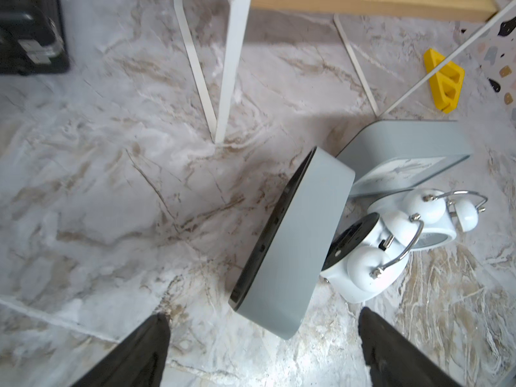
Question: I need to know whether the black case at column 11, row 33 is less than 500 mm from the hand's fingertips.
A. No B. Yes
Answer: B.

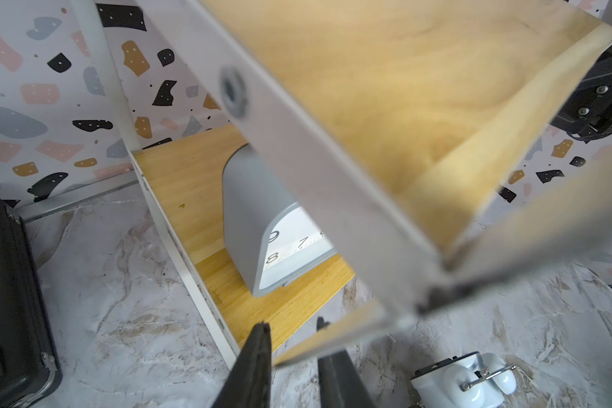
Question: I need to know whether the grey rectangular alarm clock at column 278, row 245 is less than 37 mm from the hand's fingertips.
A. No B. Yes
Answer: A.

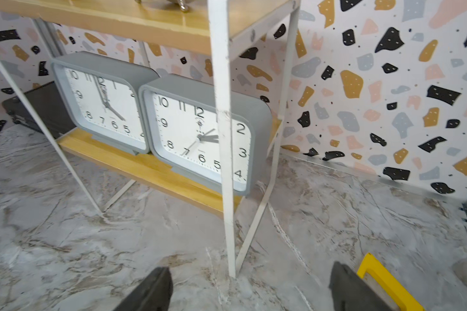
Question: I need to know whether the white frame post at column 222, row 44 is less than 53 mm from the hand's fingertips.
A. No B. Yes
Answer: A.

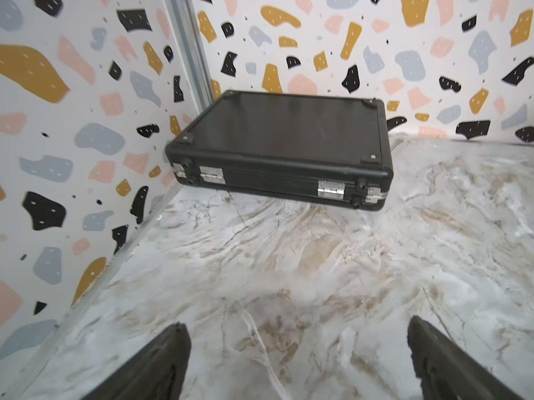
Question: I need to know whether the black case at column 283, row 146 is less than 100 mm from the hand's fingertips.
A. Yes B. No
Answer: B.

